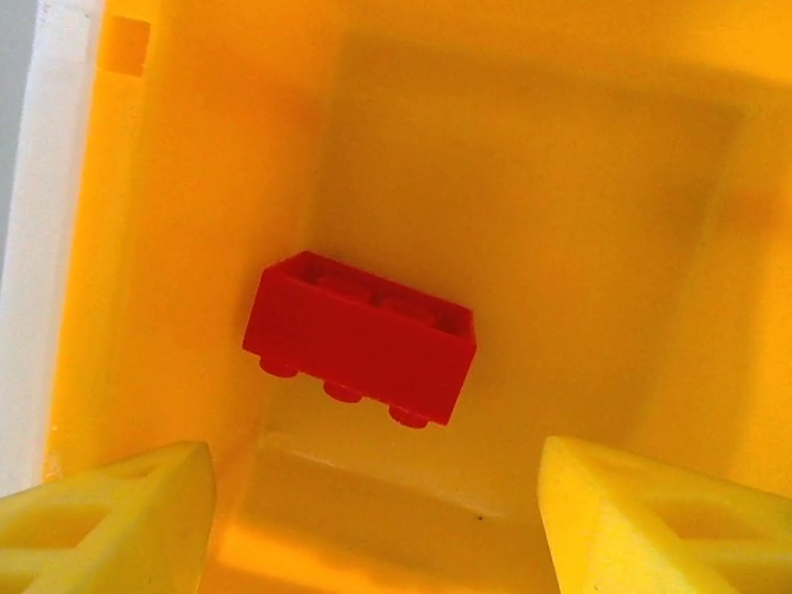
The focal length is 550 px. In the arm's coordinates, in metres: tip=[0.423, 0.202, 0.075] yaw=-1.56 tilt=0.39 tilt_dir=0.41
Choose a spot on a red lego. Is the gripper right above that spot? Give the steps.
Red lego: at (392, 343)
Where the gripper would land: (392, 413)
Error right in the picture ≈ 0.000 m
Error up in the picture ≈ 0.015 m
Picture right, in the arm's axes = (cos(yaw), sin(yaw)) = (cos(-1.56), sin(-1.56)) = (0.011, -1.000)
Picture up, in the arm's axes = (-sin(yaw), cos(yaw)) = (1.000, 0.011)
Move = error right · picture right + error up · picture up = 0.000 · (0.011, -1.000) + 0.015 · (1.000, 0.011) = (0.015, 0.000) m
Goal = tip + move = (0.423, 0.202) + (0.015, 0.000) = (0.438, 0.202) m
Length of the move = √(0.015² + 0.000²) = 0.015 m
Lined up (within 0.02 m)? 0.015 < 0.02, so yes
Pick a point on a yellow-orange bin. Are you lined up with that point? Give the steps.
Yellow-orange bin: at (547, 126)
Where the gripper would land: (392, 413)
Error right in the picture ≈ 0.036 m
Error up in the picture ≈ 0.063 m
Picture right, in the arm's axes = (cos(yaw), sin(yaw)) = (cos(-1.56), sin(-1.56)) = (0.011, -1.000)
Picture up, in the arm's axes = (-sin(yaw), cos(yaw)) = (1.000, 0.011)
Move = error right · picture right + error up · picture up = 0.036 · (0.011, -1.000) + 0.063 · (1.000, 0.011) = (0.063, -0.035) m
Goal = tip + move = (0.423, 0.202) + (0.063, -0.035) = (0.486, 0.167) m
Length of the move = √(0.063² + (-0.035)²) = 0.072 m
Lined up (within 0.02 m)? 0.072 ≥ 0.02, so no
